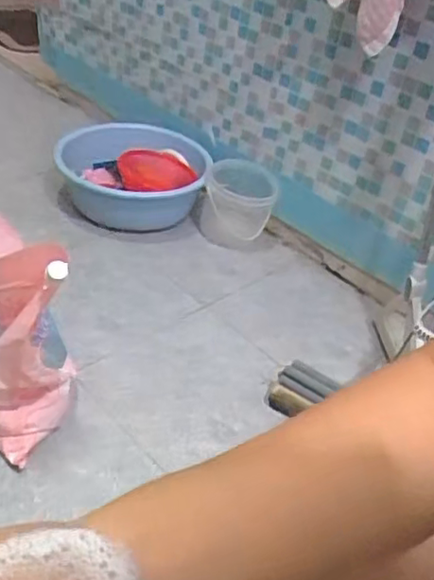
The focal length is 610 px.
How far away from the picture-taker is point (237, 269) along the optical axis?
1302mm

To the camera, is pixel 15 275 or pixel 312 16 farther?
pixel 312 16

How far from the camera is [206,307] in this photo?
119.3cm

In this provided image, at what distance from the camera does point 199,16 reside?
1420 millimetres

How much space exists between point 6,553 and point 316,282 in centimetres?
113.5

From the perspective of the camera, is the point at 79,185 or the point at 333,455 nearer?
the point at 333,455

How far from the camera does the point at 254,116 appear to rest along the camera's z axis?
1.351 metres

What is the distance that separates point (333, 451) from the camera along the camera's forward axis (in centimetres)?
28.3

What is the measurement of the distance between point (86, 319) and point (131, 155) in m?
0.474

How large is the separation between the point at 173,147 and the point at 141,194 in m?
0.270

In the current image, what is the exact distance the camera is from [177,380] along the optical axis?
40.87 inches

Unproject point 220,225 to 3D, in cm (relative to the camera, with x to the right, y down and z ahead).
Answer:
(0.9, -14.3, 135.7)

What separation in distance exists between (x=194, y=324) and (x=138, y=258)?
0.246 metres

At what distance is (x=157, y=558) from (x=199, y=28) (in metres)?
1.380

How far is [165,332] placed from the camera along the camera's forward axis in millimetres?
1129

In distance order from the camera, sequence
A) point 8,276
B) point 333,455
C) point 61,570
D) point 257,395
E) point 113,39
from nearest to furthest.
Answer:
point 61,570, point 333,455, point 8,276, point 257,395, point 113,39

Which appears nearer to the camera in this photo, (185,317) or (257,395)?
(257,395)

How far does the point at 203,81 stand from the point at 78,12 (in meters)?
0.684

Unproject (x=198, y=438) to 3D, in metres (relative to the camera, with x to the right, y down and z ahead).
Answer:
(-0.029, 0.231, 0.961)

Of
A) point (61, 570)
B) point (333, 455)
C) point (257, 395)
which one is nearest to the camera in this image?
point (61, 570)

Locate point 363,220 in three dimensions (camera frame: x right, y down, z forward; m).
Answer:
(0.290, -0.136, 1.199)

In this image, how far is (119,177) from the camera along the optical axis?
57.18 inches

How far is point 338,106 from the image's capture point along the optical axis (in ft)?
3.866
